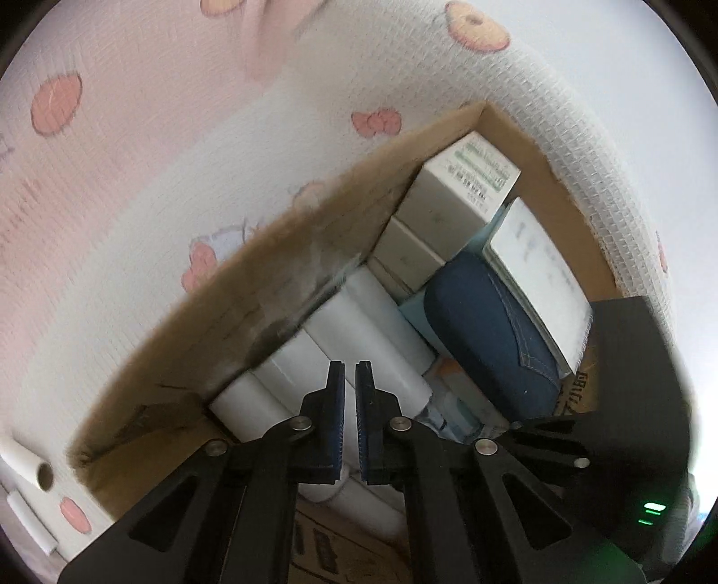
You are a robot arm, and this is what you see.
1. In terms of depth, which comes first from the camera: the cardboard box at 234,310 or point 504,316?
The cardboard box at 234,310.
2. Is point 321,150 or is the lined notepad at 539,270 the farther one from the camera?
Point 321,150.
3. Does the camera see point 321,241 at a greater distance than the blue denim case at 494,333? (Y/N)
N.
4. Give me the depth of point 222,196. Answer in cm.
26.0 centimeters.
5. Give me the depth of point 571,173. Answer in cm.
14.9 centimeters.
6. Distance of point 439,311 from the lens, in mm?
170 millimeters.
